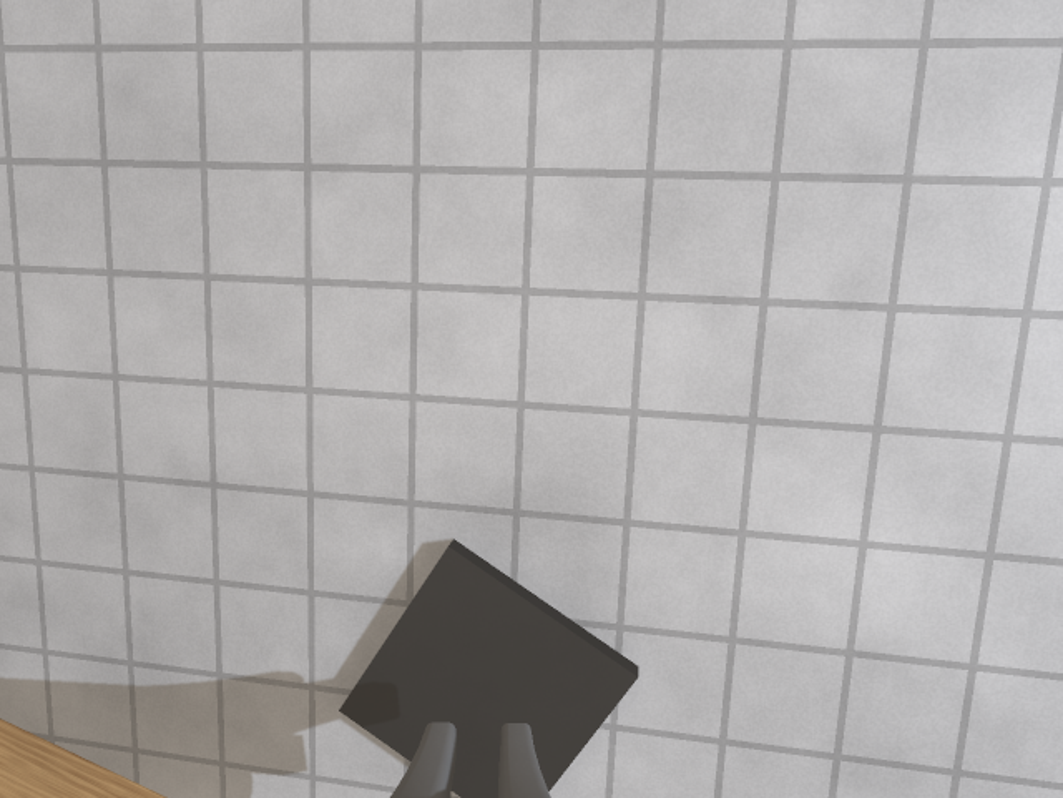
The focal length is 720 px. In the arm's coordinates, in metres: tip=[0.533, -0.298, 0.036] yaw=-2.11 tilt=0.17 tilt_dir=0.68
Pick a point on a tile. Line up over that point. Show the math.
Tile: pixel (487, 674)
Spot straight below the gripper: (501, 678)
Offset right in the image ≈ -0.003 m
Offset up in the image ≈ 0.002 m
Image right, in the arm's axes = (cos(yaw), sin(yaw)) = (cos(-2.11), sin(-2.11)) = (-0.513, -0.858)
Image up, in the arm's axes = (-sin(yaw), cos(yaw)) = (0.858, -0.513)
Move = offset right × image right + offset up × image up = -0.003 × (-0.513, -0.858) + 0.002 × (0.858, -0.513) = (0.003, 0.002) m
New position = tip + move = (0.533, -0.298) + (0.003, 0.002) = (0.536, -0.296) m
Length of the move = √(0.003² + 0.002²) = 0.004 m
Already lined up (within 0.02 m)? 0.004 < 0.02, so yes
